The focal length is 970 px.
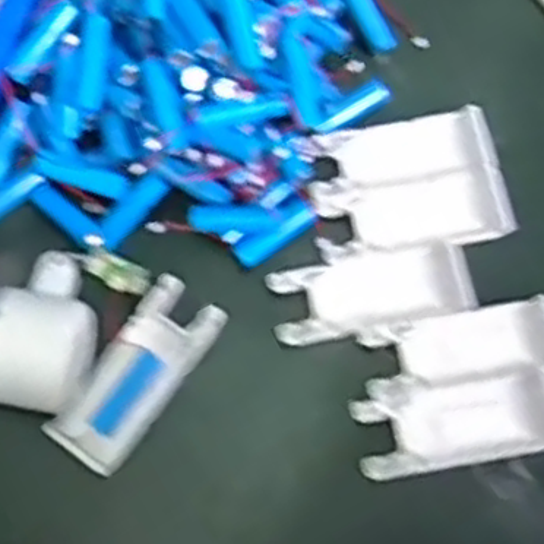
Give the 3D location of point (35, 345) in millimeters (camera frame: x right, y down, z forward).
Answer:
(-121, 38, 495)

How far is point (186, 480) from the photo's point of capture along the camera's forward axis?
1.685 ft

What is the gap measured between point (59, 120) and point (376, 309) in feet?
0.674

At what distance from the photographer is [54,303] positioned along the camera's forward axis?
506 mm

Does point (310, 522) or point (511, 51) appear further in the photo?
point (511, 51)

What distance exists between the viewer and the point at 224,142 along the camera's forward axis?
1.696ft

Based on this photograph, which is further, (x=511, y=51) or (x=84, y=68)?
(x=511, y=51)

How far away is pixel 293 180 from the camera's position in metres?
0.546

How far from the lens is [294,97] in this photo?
53.6 cm

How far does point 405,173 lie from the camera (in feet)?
1.877

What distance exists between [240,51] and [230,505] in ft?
0.774

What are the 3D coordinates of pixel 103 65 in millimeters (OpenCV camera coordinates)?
(-90, -110, 510)

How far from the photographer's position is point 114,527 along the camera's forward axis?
1.670ft

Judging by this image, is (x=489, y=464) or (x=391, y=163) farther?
(x=391, y=163)

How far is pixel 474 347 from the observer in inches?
20.97

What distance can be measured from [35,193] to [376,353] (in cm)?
21.0

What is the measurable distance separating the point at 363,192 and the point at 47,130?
0.183 metres

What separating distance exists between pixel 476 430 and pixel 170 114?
23.2cm

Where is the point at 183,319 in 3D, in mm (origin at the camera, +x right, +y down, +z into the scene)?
(-49, 26, 534)

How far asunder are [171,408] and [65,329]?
71 mm

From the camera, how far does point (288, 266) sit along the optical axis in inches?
21.33
